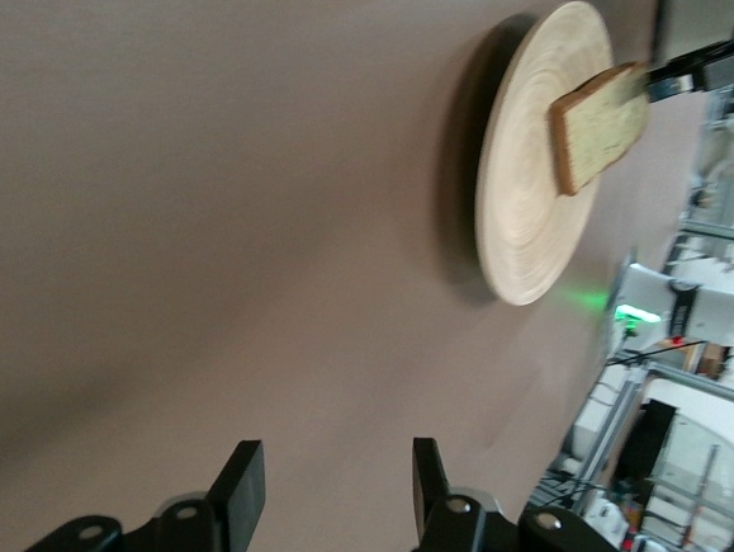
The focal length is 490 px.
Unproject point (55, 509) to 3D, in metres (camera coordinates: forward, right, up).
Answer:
(0.234, -0.149, -0.112)

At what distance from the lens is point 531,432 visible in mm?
837

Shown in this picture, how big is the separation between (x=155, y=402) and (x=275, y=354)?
0.270ft

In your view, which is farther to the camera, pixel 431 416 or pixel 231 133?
pixel 431 416

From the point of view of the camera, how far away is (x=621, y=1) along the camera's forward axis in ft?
2.176

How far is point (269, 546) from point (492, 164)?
0.342 m

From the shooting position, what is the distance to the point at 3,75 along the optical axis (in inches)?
7.12

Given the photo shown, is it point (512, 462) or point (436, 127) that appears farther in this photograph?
point (512, 462)

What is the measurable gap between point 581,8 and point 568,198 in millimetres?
219

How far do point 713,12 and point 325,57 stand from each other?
0.743 meters

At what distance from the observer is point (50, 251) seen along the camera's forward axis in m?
0.206

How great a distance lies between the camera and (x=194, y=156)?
246mm

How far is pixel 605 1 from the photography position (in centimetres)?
61.6

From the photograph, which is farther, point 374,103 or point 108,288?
point 374,103

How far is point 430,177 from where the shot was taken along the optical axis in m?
0.410

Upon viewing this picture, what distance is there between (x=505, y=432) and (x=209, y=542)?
27.18 inches

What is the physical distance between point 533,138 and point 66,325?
445 mm

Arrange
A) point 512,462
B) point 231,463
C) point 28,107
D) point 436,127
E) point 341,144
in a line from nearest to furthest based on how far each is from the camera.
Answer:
1. point 231,463
2. point 28,107
3. point 341,144
4. point 436,127
5. point 512,462

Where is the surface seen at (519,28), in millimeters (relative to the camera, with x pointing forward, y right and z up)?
(465, 145, 235)

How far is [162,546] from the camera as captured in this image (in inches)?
3.92

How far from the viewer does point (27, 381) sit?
211 mm

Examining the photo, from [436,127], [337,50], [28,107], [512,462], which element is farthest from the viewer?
[512,462]

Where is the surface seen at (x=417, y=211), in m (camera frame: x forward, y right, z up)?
(0.409, 0.042, 0.054)
